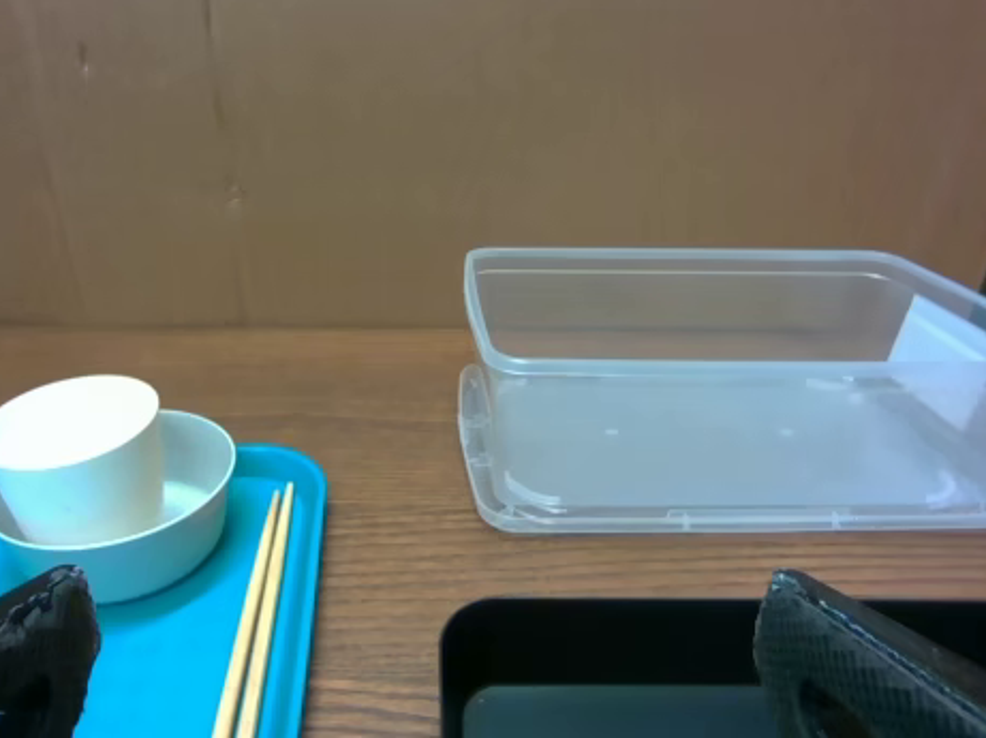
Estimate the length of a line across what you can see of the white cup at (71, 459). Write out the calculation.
Real size ≈ 8.0 cm
Endpoints: (62, 381), (82, 545)
Size in the image = √((82 − 62)² + (545 − 381)²) = 165 px
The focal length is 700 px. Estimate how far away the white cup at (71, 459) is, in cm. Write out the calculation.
Depth = focal length × real size / size in the image = 700 × 8.0 / 165 = 33.9 cm
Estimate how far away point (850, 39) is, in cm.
53.5
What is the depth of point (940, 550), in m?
0.37
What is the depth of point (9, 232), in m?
0.60
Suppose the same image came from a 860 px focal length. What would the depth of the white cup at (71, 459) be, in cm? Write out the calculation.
Depth = focal length × real size / size in the image = 860 × 8.0 / 165 = 41.7 cm
